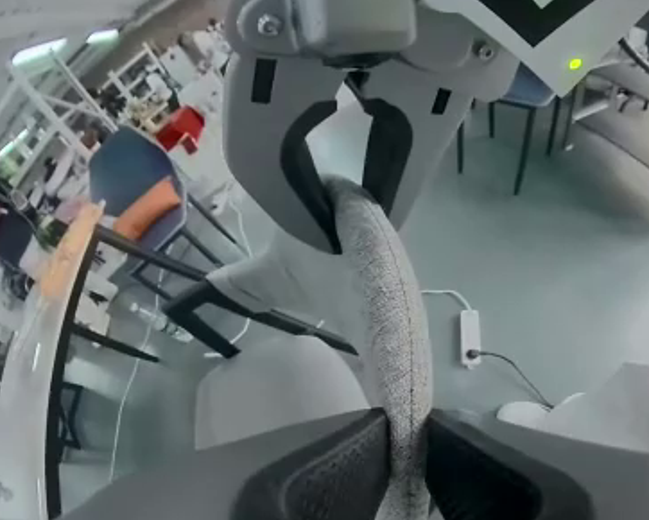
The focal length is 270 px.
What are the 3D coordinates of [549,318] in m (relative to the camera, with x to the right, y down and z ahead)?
(0.739, 0.194, 0.683)

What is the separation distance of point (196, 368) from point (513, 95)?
1841 mm

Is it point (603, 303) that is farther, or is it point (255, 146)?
point (603, 303)

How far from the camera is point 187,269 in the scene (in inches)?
41.10

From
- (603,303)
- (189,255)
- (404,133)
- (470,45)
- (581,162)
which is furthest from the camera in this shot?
(189,255)

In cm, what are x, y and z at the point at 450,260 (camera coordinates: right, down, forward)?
(48.5, -0.1, 96.9)

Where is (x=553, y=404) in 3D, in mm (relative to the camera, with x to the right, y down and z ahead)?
(655, 440, 548)

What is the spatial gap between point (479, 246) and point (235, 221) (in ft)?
4.844

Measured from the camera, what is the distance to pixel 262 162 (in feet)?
0.322

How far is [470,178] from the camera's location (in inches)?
45.56

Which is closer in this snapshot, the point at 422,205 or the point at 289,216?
the point at 289,216

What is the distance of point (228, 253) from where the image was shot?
164.5 centimetres

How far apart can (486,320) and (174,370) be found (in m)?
1.535

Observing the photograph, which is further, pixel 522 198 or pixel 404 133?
pixel 522 198

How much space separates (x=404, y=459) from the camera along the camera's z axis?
0.085m

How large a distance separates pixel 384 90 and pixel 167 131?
3.149 meters

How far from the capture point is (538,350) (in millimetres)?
652

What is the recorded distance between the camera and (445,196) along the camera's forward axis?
115.8 centimetres

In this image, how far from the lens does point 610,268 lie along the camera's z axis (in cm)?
64.4

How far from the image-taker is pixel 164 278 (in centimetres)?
183.8

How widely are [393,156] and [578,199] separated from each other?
131.1cm

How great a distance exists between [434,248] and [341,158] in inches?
39.99

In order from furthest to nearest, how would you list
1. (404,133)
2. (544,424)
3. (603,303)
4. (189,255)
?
(189,255), (603,303), (544,424), (404,133)
